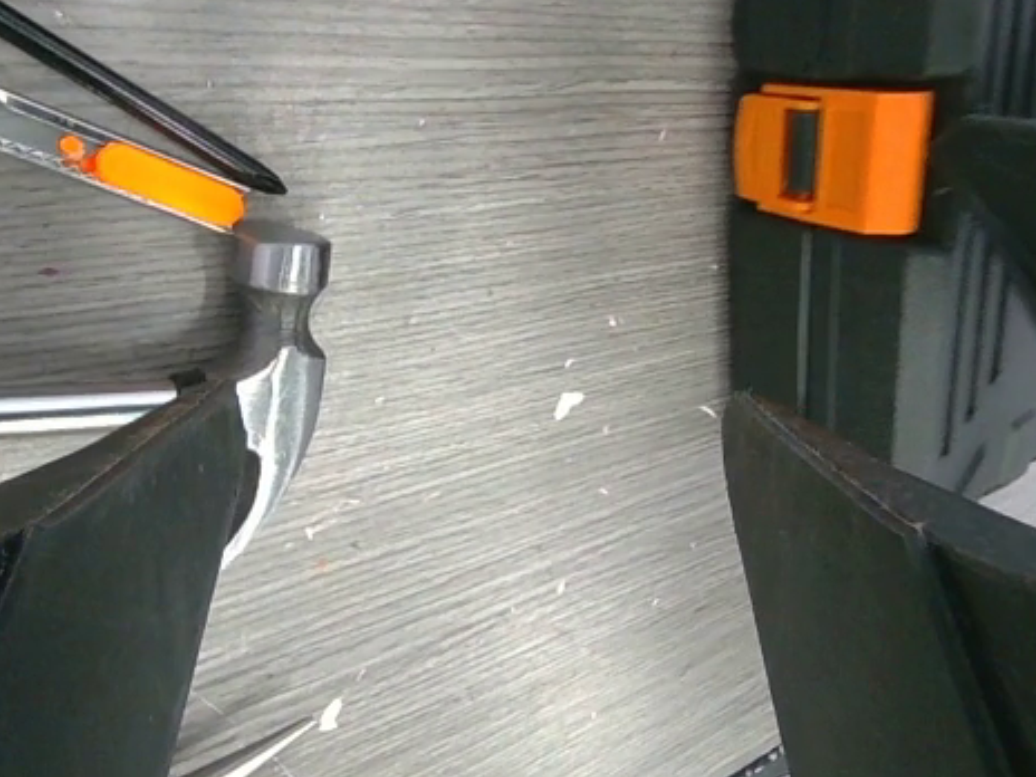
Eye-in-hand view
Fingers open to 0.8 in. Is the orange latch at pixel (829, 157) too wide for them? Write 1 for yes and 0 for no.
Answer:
1
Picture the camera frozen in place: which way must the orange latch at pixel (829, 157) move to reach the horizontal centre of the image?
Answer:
Left
